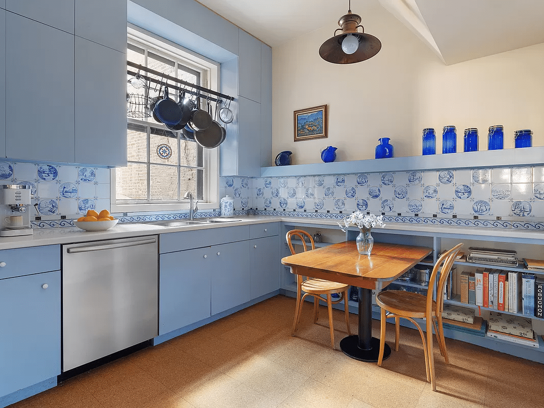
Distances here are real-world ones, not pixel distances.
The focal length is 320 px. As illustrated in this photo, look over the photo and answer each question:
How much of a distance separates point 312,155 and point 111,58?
7.32ft

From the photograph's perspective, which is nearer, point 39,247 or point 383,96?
point 39,247

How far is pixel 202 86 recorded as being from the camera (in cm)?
380

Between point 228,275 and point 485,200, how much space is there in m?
2.38

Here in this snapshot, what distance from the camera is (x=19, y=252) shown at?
1831 mm

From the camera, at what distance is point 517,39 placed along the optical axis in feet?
7.55

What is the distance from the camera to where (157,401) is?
1.87 m

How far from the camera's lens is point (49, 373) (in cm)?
195

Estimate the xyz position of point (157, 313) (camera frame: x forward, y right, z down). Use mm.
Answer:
(2495, -882, 847)

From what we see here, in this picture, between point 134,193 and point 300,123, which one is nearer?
point 134,193

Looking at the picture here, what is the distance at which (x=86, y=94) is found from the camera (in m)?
2.40

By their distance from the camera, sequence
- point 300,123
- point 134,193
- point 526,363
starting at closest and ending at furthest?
point 526,363 < point 134,193 < point 300,123

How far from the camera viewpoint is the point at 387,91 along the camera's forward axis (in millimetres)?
3210

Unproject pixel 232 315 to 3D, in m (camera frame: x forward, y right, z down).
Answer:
(3.19, -0.39, 1.11)

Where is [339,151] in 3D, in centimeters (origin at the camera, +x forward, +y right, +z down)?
(358, 78, -60)

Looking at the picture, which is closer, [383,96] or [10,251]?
[10,251]

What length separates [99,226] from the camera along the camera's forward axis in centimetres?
227

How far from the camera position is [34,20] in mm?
2141

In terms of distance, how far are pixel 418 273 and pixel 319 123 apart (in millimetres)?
1976

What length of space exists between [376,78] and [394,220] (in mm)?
1490

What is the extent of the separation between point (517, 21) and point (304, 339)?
278 cm

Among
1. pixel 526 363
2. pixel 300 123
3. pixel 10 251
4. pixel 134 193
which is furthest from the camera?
pixel 300 123

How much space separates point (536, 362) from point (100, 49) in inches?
155
